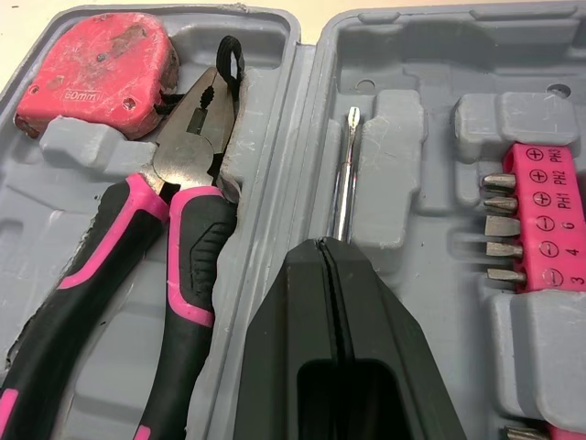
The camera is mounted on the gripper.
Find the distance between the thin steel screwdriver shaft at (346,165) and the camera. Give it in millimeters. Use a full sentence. From the viewpoint of this photo, the thin steel screwdriver shaft at (346,165) is 117 mm away.
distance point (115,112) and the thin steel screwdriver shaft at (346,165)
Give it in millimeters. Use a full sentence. The Euclidean distance from point (115,112) to the thin steel screwdriver shaft at (346,165) measures 92 mm.
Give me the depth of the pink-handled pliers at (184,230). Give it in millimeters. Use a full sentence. Along the camera's viewing axis, the pink-handled pliers at (184,230) are 110 mm out.
